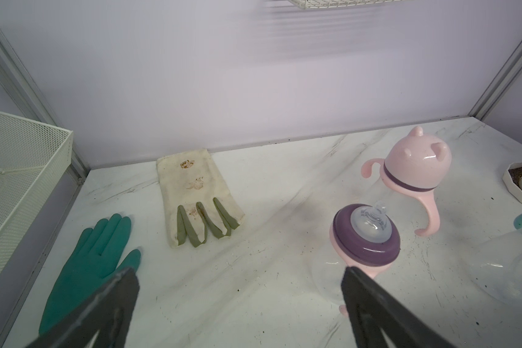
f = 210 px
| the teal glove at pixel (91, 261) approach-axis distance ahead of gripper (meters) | 0.17 |
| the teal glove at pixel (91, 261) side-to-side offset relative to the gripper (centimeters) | left: 25 |
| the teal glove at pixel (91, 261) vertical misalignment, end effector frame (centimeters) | down: 20 |
